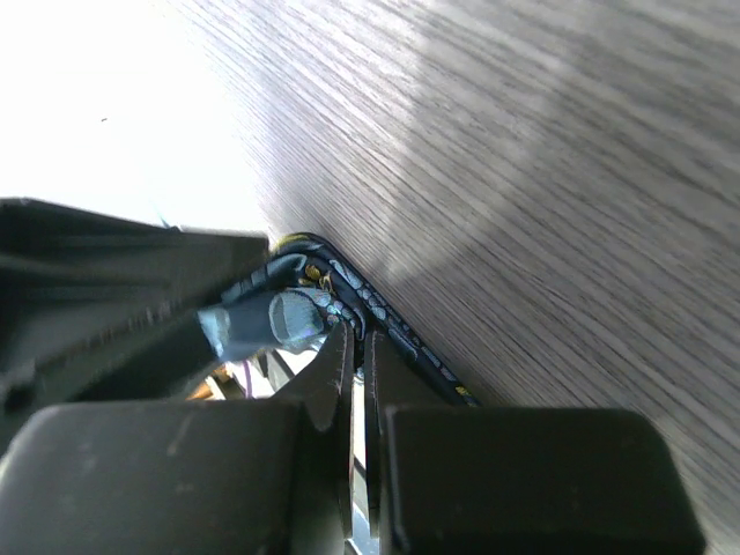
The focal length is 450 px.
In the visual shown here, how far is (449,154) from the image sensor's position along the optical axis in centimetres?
8.3

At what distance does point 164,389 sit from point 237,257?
0.055m

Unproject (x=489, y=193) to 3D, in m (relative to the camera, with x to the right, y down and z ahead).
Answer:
(0.021, -0.015, 0.079)

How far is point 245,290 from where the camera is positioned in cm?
15.1

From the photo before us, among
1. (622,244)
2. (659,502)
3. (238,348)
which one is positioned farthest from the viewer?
(238,348)

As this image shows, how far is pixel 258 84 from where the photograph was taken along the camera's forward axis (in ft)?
0.445

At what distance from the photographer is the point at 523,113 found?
65 millimetres

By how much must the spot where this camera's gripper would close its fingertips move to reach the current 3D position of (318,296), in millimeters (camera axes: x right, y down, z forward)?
(-14, -12, -2)

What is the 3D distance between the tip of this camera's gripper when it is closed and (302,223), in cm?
4.7

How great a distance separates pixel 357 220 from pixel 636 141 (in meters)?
0.081

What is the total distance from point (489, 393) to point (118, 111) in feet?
1.478

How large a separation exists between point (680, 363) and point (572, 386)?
2.5cm

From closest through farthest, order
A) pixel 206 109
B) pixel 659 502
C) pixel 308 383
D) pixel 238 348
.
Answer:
pixel 659 502, pixel 308 383, pixel 238 348, pixel 206 109

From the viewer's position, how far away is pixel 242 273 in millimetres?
149

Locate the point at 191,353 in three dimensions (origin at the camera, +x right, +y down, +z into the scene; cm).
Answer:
(-6.6, 2.8, 16.5)

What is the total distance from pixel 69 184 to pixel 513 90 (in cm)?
72.6

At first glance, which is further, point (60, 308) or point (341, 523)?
point (60, 308)

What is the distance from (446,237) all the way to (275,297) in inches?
2.84

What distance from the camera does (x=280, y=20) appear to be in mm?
106

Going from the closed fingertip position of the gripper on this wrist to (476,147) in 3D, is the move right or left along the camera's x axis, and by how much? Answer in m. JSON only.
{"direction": "right", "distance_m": 0.021}

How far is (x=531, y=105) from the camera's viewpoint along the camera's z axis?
63 mm

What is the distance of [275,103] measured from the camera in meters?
0.132

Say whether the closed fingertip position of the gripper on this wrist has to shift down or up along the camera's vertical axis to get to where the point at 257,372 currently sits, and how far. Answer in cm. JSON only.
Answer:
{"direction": "down", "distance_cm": 9.1}

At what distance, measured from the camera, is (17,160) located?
0.566m

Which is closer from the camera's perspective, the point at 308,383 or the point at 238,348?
the point at 308,383

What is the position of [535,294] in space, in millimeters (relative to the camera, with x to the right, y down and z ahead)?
(30, 3, 83)

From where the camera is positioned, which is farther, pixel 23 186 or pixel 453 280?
pixel 23 186
